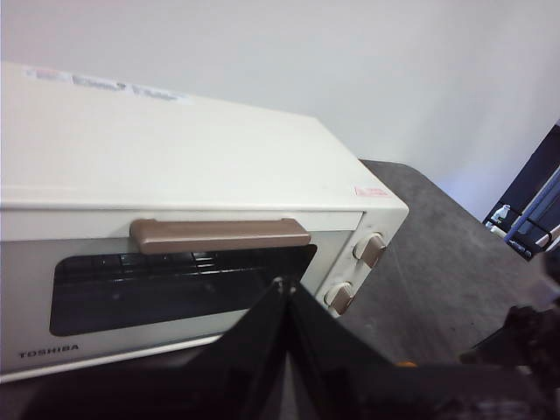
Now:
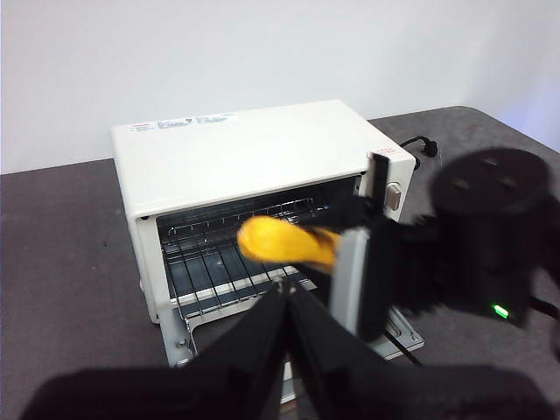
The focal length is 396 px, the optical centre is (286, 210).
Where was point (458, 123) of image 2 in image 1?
[403, 181]
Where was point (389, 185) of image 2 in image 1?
[373, 236]
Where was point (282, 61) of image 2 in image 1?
[245, 62]
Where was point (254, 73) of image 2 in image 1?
[209, 64]
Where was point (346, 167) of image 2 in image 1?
[335, 202]
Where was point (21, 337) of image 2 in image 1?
out of view
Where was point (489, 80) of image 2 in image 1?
[435, 146]
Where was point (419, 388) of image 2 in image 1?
on the gripper
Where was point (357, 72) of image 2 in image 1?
[320, 100]
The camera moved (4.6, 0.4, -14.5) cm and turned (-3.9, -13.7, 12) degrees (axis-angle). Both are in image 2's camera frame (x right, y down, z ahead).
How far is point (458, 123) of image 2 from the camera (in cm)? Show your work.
Match in image 1: (403, 181)
Lens distortion: small
Corrected for the turn = (403, 181) rotated by (3.9, 13.7, -12) degrees = (504, 112)
Shift in x = 504 - 458 = 46 px
Pixels from centre = 504 - 286 = 218 px
Depth = (focal length * move right - pixels from centre * move ahead) / shift = (396 * 4.6 - 218 * (-14.5)) / 46 = (1821.6 - (-3161)) / 46 = 4982.6 / 46 = 108.3 cm
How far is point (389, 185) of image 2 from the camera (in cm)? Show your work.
Match in image 1: (373, 236)
Lens distortion: small
Corrected for the turn = (373, 236) rotated by (3.9, 13.7, -12) degrees = (480, 179)
Shift in x = 480 - 389 = 91 px
Pixels from centre = 480 - 286 = 194 px
Depth = (focal length * move right - pixels from centre * move ahead) / shift = (396 * 4.6 - 194 * (-14.5)) / 91 = (1821.6 - (-2813)) / 91 = 4634.6 / 91 = 50.9 cm
